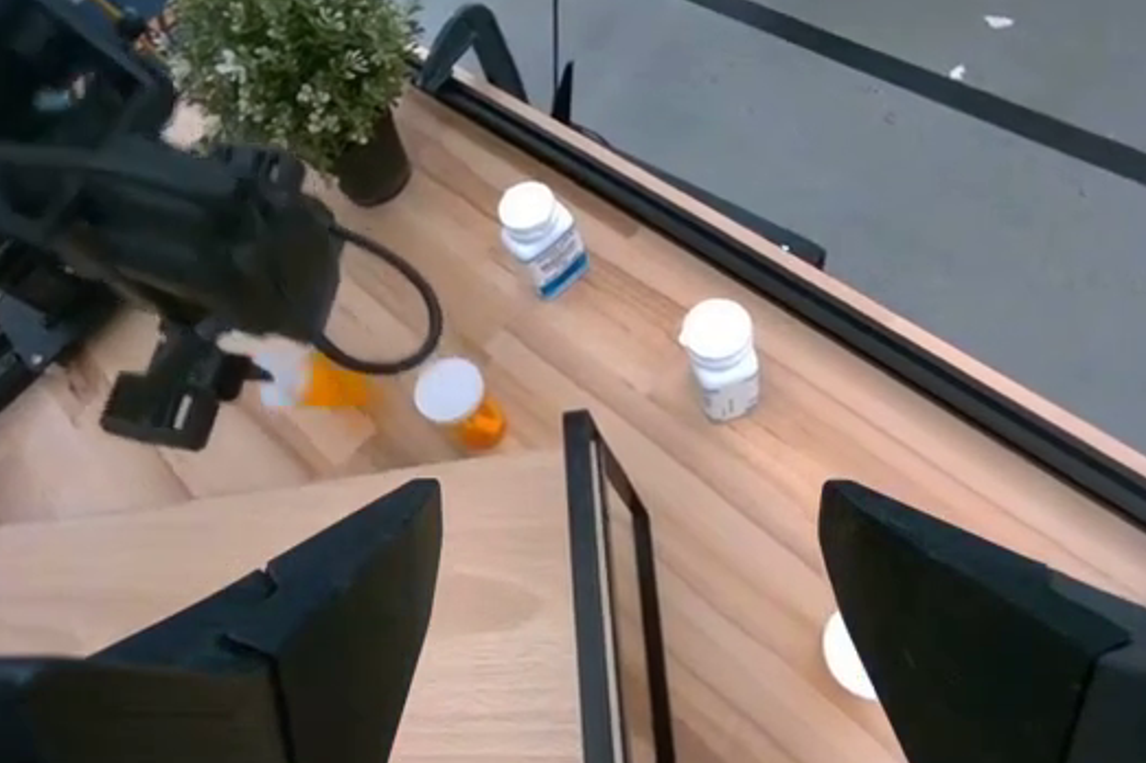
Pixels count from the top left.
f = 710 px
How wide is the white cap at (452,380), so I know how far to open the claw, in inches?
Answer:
2 inches
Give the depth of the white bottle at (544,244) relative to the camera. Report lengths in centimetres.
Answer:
50 centimetres
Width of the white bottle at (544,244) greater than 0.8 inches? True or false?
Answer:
true
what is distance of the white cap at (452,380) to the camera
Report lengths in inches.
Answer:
18 inches
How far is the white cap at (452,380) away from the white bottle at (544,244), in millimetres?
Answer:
117 millimetres
